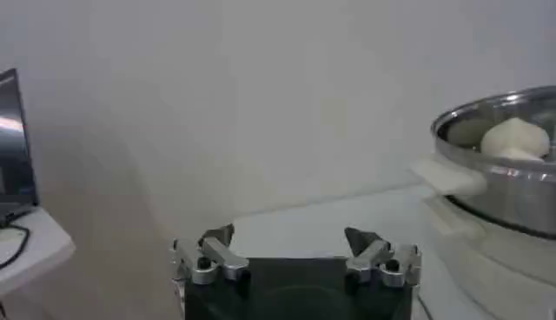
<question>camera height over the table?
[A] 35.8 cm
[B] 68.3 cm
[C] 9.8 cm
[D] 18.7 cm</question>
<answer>A</answer>
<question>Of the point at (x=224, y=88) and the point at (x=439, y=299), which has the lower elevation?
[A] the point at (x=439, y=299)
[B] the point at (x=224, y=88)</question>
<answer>A</answer>
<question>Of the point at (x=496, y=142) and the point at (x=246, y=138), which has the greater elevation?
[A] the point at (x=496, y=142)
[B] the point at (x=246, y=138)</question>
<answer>B</answer>
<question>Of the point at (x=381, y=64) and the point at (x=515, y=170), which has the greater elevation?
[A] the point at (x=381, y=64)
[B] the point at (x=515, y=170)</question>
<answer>A</answer>
